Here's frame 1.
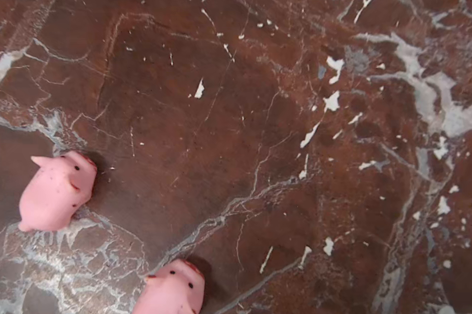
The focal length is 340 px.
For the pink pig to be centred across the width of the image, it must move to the right.
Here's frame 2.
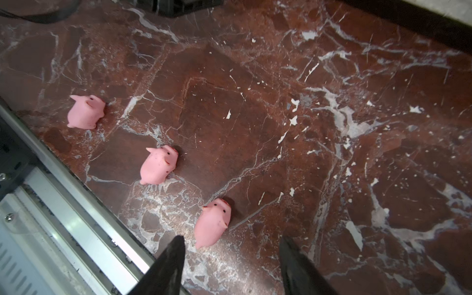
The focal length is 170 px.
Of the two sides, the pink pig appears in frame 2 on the left.
